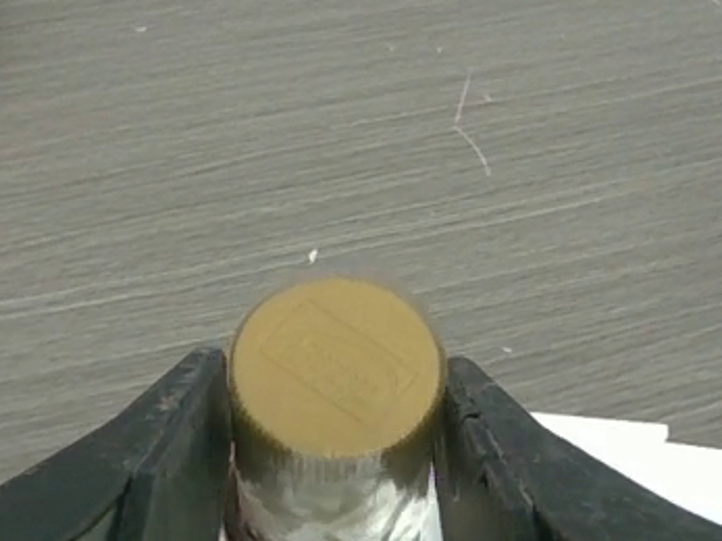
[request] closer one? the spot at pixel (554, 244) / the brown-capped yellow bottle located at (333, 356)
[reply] The brown-capped yellow bottle located at (333, 356)
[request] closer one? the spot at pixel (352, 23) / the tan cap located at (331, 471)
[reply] The tan cap located at (331, 471)
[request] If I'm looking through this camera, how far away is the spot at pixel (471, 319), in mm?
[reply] 310 mm
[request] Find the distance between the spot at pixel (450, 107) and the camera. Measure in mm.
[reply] 374 mm
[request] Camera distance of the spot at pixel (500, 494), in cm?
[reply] 8.7 cm
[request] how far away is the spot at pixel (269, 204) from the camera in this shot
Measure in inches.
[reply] 13.2 in
